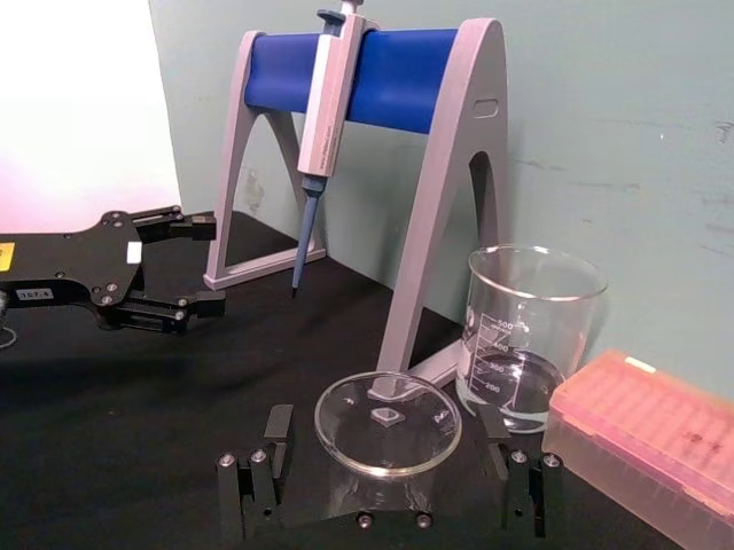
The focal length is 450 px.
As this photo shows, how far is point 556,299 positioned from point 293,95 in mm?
288

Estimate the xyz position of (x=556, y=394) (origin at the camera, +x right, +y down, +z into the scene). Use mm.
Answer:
(128, 79, 298)

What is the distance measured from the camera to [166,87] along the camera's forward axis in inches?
35.36

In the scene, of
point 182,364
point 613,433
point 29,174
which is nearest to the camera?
point 613,433

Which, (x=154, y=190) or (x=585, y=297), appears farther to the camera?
(x=154, y=190)

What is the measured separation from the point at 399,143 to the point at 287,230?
280mm

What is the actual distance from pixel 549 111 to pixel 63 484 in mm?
426

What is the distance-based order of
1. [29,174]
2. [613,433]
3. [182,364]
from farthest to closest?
[29,174] → [182,364] → [613,433]

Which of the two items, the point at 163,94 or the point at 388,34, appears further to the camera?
the point at 163,94

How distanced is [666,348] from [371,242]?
0.324 m

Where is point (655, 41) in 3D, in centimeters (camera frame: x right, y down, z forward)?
(18.4, -14.8, 28.3)

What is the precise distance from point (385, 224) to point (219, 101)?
16.48 inches

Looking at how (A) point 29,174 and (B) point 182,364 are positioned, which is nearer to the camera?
(B) point 182,364

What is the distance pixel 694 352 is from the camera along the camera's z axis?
31.4 centimetres

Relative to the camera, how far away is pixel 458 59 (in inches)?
10.90

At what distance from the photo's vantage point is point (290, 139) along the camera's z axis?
1.723ft

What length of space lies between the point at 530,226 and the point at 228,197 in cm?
31.5

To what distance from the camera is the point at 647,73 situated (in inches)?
11.43

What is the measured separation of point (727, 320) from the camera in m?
0.294

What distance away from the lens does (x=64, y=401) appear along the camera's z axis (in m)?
0.350

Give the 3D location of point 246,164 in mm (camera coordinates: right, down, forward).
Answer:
(-194, -183, 741)

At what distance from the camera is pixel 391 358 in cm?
33.4

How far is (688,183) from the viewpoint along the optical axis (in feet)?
0.951
